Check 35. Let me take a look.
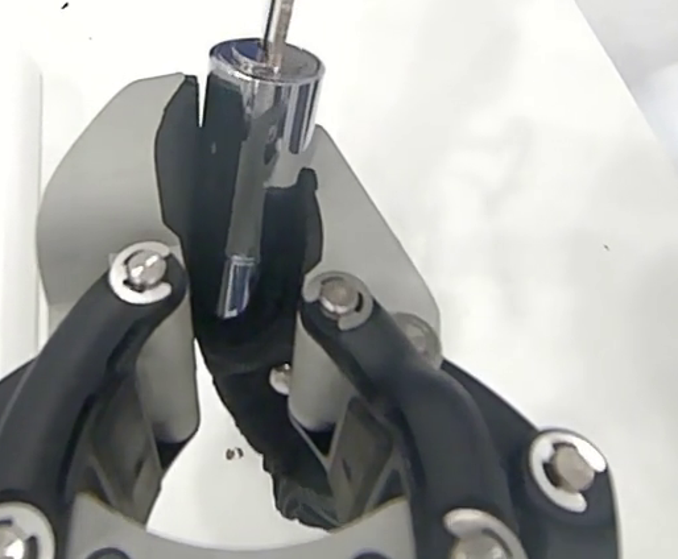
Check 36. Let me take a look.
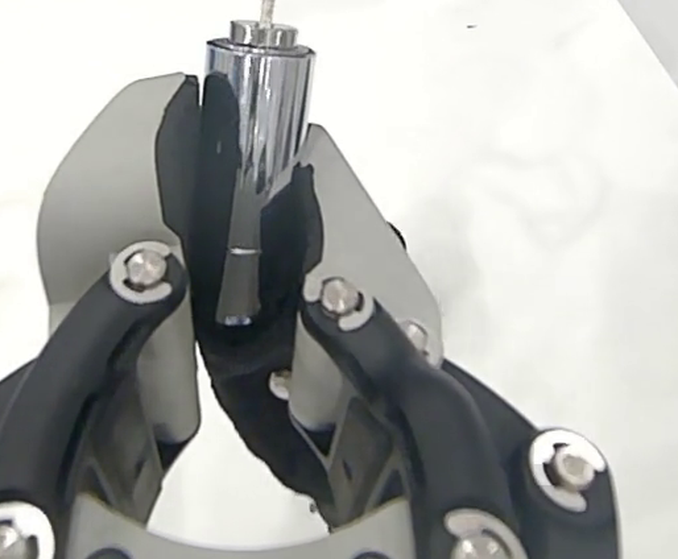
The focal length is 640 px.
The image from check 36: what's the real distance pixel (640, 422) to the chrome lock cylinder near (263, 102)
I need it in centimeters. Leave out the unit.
33.0
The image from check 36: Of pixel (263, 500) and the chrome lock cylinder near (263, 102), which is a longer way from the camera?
pixel (263, 500)
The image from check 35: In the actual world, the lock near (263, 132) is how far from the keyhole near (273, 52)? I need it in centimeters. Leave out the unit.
1.5
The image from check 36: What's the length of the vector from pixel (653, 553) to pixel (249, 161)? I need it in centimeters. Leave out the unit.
32.6
